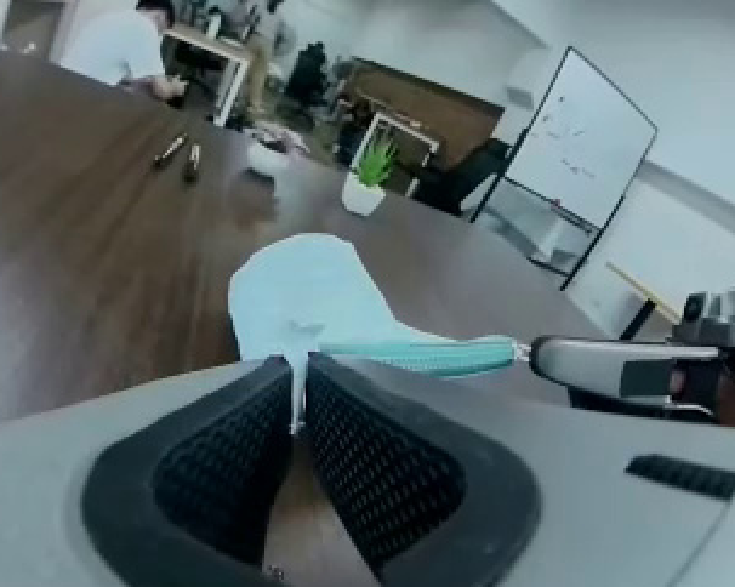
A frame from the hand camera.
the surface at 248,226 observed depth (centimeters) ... 36.9
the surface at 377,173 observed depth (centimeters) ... 53.6
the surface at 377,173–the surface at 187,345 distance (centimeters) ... 40.3
